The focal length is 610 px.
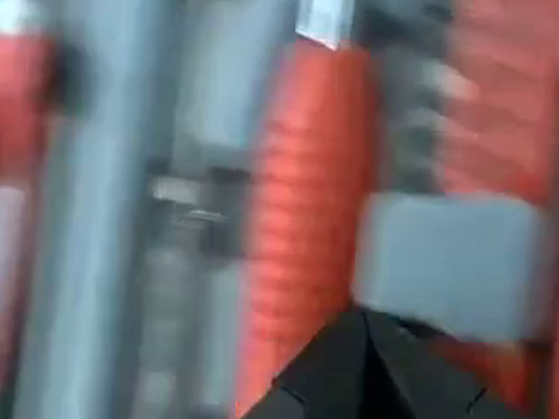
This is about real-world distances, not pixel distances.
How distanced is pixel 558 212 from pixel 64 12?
12.5cm

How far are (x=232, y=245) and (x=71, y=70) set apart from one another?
0.209ft

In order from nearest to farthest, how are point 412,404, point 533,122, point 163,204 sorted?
point 412,404 < point 533,122 < point 163,204

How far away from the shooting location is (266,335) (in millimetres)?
111

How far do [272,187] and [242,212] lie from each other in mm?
13

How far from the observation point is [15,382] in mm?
151

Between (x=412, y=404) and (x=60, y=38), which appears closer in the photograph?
(x=412, y=404)

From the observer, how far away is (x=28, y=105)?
0.507 feet

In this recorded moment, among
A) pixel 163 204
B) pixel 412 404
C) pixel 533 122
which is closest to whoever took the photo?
pixel 412 404

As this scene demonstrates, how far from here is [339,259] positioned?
11.0 cm

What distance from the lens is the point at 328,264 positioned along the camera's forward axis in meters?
0.110

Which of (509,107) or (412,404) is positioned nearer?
(412,404)

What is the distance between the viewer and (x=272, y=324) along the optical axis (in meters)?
0.111

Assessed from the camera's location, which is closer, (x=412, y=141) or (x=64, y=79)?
(x=412, y=141)

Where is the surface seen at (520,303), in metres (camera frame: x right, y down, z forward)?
(0.039, 0.015, 0.096)

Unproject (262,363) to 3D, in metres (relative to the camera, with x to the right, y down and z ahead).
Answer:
(-0.003, 0.028, 0.110)

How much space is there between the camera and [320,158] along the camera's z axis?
4.45 inches

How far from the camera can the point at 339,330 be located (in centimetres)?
9.5

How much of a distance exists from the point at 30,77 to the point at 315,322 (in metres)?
0.098

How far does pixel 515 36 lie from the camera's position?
0.348 feet

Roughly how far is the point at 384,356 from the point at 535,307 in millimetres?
29

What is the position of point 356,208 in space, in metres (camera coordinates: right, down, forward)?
(0.014, 0.000, 0.112)

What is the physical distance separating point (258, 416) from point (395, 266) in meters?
0.048
